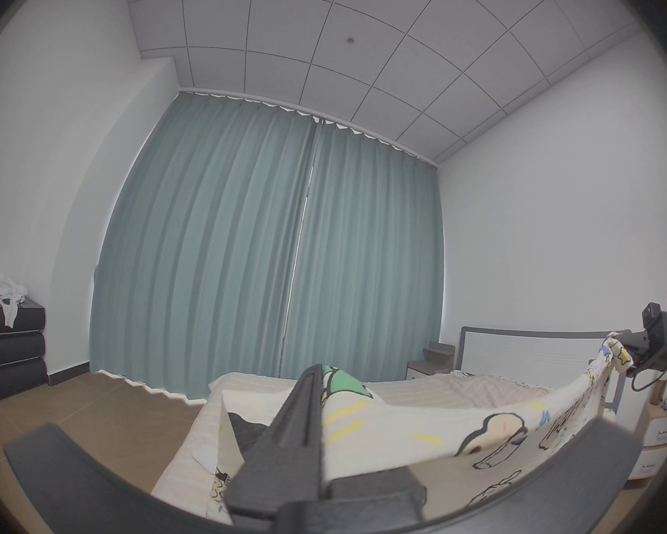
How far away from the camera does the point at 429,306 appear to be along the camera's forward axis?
2003 millimetres

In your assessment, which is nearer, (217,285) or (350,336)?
(217,285)

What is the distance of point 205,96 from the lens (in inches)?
57.56

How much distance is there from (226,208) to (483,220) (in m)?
2.359

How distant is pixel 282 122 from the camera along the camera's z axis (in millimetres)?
1719

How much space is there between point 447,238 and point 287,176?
1.869 metres

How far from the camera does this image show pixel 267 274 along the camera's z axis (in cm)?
148.2

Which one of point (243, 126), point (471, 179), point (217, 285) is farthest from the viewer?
point (471, 179)

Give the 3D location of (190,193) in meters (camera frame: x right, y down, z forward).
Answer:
(-1.175, -0.612, 1.345)

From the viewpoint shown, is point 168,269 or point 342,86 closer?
point 168,269

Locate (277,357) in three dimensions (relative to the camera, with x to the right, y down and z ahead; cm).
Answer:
(-42.4, 69.1, 140.0)

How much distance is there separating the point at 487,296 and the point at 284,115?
2.663m

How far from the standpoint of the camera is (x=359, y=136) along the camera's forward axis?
79.57 inches

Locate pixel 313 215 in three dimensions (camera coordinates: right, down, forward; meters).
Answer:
(-0.171, -0.447, 1.682)

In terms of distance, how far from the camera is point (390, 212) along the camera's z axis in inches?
78.11

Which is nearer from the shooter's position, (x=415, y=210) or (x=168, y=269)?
(x=168, y=269)

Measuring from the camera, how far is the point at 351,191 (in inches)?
73.19

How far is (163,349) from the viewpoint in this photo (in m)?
1.132

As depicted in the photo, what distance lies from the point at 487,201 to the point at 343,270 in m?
1.601

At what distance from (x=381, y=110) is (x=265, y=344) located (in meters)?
2.467

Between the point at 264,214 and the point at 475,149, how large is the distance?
238.7 centimetres

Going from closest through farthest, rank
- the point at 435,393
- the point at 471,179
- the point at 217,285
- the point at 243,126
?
the point at 435,393, the point at 217,285, the point at 243,126, the point at 471,179

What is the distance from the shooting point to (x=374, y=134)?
204.3 cm
